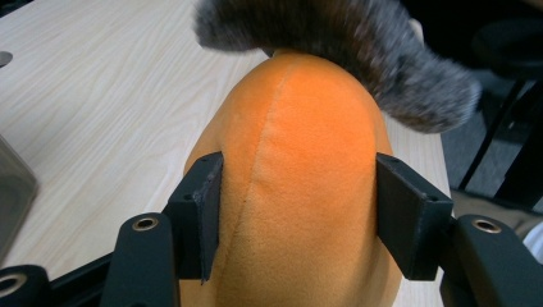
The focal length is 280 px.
Operator: Depth difference? point [59, 23] vs. point [146, 118]. Round it.
Robot: 12 cm
Operator: What distance separates point [59, 23] from point [320, 174]? Round it.
Robot: 49 cm
Operator: Give me the depth of point [91, 42]. Round it.
Robot: 36 cm
